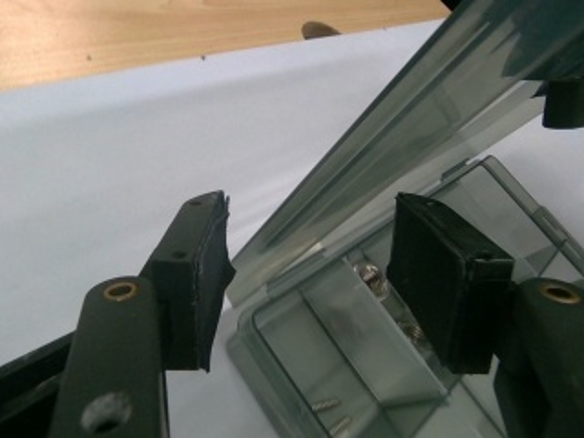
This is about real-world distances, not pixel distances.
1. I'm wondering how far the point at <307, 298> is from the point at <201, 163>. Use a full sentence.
A straight line from the point at <201, 163> to the point at <307, 298> would be 8.9 cm long.
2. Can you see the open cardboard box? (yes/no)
no
